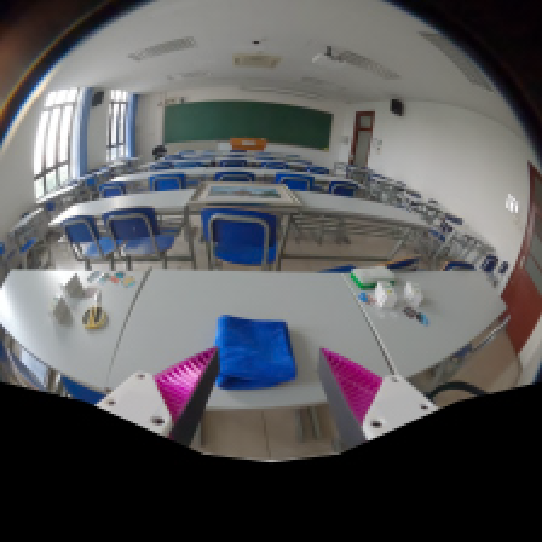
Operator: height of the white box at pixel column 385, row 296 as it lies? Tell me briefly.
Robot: I'd say 5 centimeters.
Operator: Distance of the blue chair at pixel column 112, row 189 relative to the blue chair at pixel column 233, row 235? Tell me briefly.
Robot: It's about 158 centimeters.
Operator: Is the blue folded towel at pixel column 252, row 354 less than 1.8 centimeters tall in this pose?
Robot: nope
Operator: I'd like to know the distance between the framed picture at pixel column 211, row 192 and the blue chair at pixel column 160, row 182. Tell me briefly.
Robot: About 94 centimeters apart.
